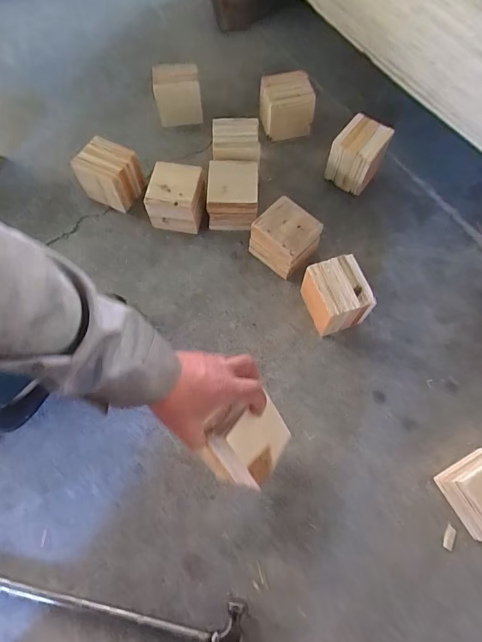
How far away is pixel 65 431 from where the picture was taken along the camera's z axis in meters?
0.613

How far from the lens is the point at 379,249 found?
2.451 ft

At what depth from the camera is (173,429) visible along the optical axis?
17.17 inches

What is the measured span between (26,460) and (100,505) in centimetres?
13.5

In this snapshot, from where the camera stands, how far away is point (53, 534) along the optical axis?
21.85 inches

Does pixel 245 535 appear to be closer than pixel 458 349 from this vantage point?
Yes

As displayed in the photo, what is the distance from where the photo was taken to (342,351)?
2.170 feet

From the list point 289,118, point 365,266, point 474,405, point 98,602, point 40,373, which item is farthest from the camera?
point 289,118

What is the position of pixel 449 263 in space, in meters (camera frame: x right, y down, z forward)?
(0.411, -0.113, 0.759)

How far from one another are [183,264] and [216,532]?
45.5 cm

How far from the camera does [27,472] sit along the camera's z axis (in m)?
0.584

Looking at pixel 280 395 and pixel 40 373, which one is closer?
pixel 40 373

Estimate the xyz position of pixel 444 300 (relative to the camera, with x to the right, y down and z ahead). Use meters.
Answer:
(0.380, -0.039, 0.720)

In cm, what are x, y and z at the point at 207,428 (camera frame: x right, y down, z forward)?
(-4.2, 13.4, 48.1)

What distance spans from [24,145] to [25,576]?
83.3 centimetres

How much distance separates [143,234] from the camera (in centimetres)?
75.6

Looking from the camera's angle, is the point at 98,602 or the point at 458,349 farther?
the point at 458,349

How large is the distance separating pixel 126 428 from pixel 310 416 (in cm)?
29.5

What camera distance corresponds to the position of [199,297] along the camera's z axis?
0.707 meters

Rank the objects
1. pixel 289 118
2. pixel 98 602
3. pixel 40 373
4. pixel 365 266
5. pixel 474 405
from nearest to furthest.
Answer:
pixel 40 373 → pixel 98 602 → pixel 474 405 → pixel 365 266 → pixel 289 118

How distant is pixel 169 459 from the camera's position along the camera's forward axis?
593mm

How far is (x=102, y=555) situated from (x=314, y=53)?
125.8 cm

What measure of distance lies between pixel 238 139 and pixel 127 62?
0.554 m
